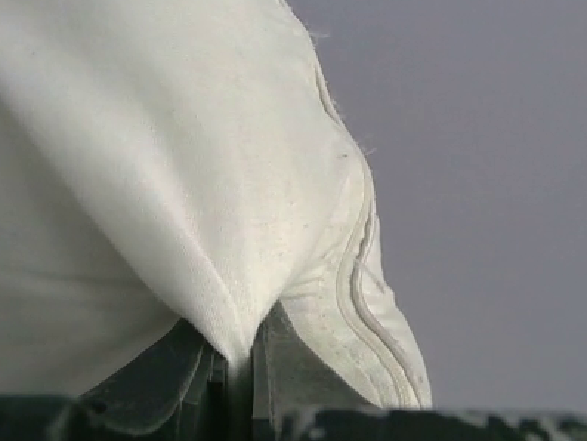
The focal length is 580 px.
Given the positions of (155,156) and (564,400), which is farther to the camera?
(564,400)

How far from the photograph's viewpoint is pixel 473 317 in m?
0.768

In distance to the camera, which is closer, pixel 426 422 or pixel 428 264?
pixel 426 422

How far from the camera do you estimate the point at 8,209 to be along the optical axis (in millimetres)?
146

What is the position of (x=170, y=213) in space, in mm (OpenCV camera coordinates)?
(-26, -1, 121)

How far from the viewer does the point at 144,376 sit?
0.085m

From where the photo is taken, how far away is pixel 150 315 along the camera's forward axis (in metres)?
0.137

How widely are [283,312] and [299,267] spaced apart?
13mm

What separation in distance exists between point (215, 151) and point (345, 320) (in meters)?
0.052

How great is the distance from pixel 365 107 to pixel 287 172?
0.476 meters

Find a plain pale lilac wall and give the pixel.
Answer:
[555,138]

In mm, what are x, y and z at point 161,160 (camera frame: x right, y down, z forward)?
(-30, -13, 129)

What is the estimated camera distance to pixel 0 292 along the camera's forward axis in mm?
148

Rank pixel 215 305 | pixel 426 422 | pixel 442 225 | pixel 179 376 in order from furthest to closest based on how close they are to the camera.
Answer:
pixel 442 225
pixel 215 305
pixel 179 376
pixel 426 422

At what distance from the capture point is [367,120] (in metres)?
0.606

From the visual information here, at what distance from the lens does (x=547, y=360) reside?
0.793 metres

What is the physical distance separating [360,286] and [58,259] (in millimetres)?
76

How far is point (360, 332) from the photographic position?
0.145 m
